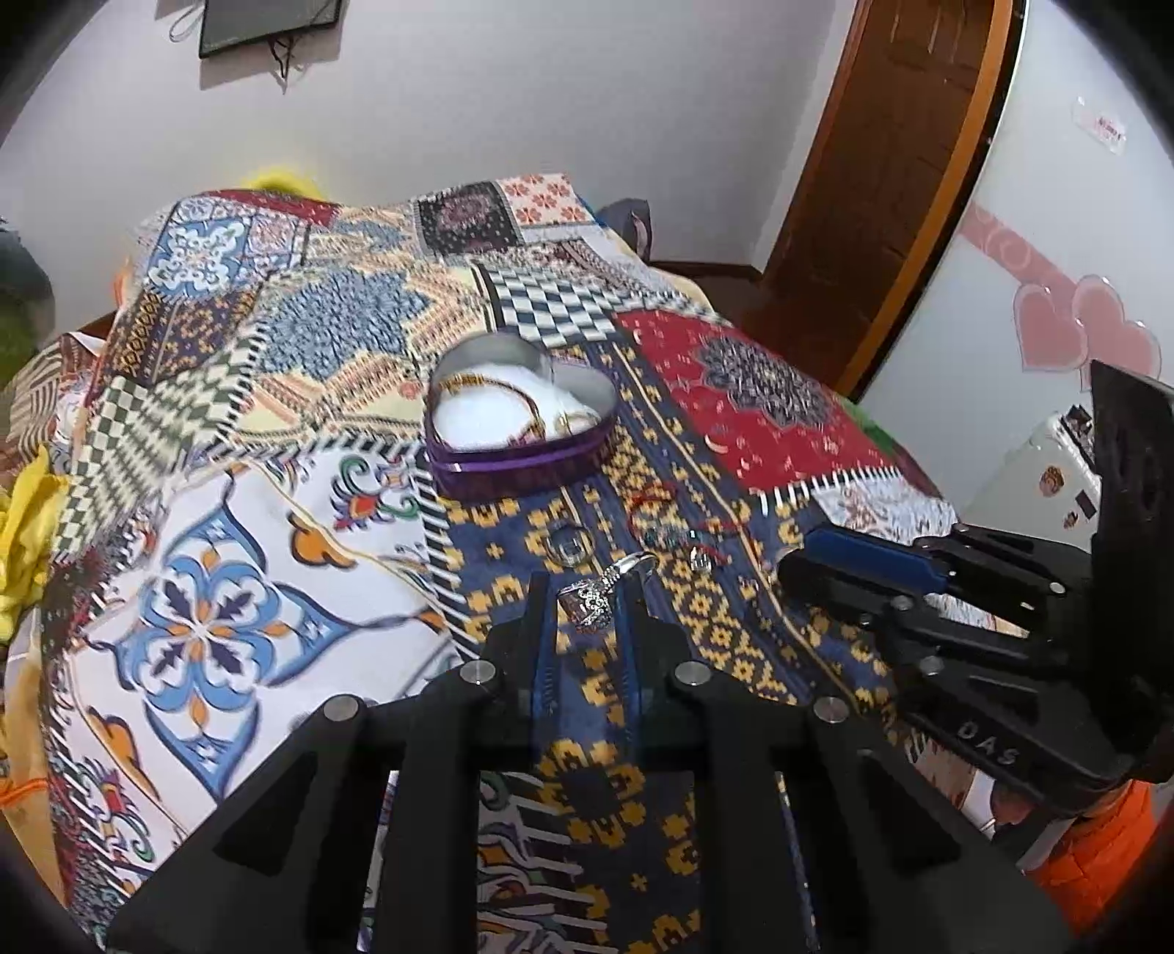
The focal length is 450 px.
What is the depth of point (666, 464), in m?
0.24
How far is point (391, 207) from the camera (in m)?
0.63
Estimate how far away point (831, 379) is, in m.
1.66
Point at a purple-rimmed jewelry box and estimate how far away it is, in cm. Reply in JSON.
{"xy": [519, 468], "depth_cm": 20.1}
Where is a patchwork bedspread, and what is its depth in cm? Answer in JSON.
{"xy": [258, 551], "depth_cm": 14.1}
